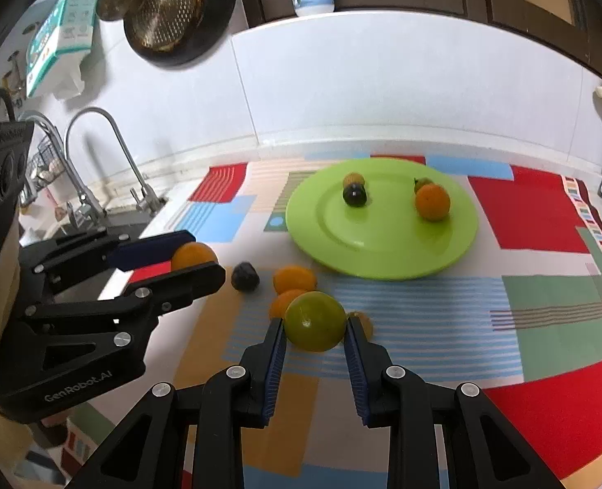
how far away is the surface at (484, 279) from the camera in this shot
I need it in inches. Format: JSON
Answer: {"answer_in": 8}
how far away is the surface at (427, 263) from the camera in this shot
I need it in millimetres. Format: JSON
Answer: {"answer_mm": 202}
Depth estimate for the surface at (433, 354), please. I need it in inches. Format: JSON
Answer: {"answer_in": 6}
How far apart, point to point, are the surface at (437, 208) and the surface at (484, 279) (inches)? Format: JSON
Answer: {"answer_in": 3}
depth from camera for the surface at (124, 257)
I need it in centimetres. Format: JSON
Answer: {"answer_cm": 12}
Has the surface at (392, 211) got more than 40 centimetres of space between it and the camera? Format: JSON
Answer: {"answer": false}
